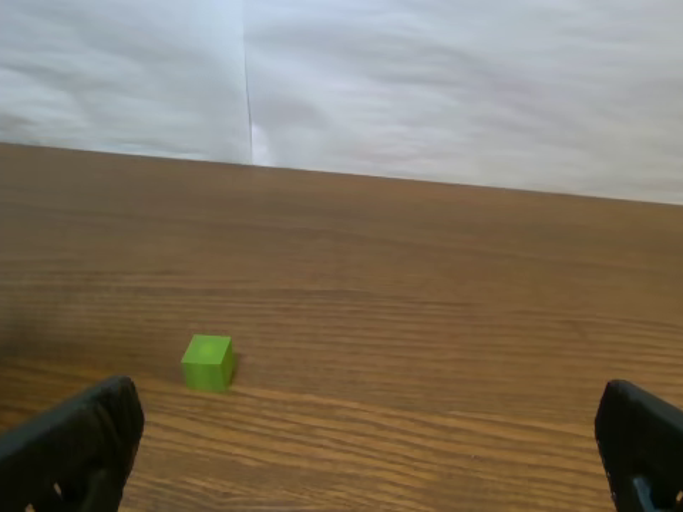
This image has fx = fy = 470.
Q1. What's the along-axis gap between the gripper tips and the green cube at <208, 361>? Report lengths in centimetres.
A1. 16.3 cm.

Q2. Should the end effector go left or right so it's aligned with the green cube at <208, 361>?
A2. Left.

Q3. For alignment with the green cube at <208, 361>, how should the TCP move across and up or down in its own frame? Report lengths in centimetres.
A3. 10.7 cm left, 13.0 cm down.

